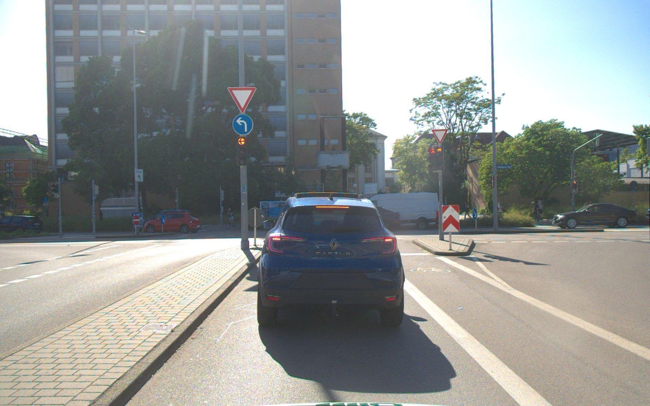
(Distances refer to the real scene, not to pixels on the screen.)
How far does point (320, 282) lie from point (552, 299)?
173 inches

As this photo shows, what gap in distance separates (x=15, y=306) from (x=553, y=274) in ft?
32.6

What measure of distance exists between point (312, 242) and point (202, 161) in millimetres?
53053

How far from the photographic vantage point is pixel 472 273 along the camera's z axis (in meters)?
11.7

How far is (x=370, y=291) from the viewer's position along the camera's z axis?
6109mm

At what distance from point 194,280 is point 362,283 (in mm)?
4437

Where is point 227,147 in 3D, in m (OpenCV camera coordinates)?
(-10.55, -5.13, 56.21)

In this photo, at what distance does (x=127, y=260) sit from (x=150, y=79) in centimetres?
4258

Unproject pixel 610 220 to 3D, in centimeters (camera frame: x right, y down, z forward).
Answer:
(1762, 122, 3444)

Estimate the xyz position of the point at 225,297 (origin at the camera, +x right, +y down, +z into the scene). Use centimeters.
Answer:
(-161, 144, 842)

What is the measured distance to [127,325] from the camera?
611cm

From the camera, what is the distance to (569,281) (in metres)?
10.6

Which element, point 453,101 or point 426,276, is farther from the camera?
point 453,101

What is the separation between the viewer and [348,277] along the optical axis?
6206mm

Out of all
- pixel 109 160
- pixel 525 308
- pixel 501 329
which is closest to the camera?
pixel 501 329

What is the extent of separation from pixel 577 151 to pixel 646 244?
93.1ft

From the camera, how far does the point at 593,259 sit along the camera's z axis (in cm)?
1416

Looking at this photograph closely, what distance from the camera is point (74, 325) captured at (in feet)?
20.1

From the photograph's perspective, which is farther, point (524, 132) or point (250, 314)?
point (524, 132)

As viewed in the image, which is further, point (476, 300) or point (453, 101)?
point (453, 101)

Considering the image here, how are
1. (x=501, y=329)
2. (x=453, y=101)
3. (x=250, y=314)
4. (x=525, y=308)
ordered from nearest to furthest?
(x=501, y=329) → (x=250, y=314) → (x=525, y=308) → (x=453, y=101)

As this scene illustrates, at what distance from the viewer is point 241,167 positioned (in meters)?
54.8

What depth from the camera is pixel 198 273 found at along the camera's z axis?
1063 cm
